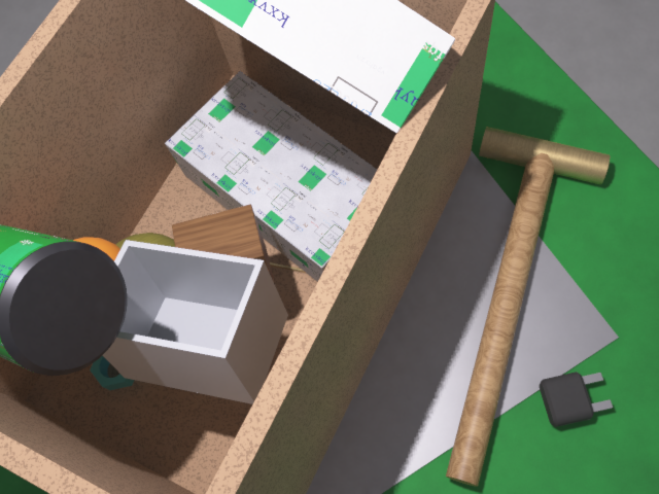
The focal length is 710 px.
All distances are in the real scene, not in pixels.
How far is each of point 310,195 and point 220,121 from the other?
10.7 cm

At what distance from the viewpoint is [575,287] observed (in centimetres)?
59.4

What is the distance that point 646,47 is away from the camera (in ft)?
4.57

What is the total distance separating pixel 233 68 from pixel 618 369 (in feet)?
1.46

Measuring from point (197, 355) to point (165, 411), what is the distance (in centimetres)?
19.0

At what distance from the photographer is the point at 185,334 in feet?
1.66

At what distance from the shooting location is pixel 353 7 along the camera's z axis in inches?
15.77

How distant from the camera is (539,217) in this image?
598mm

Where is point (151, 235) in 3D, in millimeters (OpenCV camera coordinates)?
(-142, -9, 576)

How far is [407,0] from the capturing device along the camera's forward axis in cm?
48.1

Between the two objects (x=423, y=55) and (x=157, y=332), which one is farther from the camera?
(x=157, y=332)

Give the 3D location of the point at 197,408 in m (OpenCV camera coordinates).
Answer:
(-0.108, 0.132, 0.588)

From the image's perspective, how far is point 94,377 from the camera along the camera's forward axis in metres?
0.61

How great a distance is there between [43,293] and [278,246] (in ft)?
0.85

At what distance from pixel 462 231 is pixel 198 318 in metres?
0.25

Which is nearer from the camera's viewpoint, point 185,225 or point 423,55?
point 423,55

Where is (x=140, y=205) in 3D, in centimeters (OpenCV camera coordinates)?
(-17.0, -3.8, 64.8)

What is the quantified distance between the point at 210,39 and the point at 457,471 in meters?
0.42

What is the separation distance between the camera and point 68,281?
388 mm

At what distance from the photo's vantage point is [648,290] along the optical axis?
23.16 inches
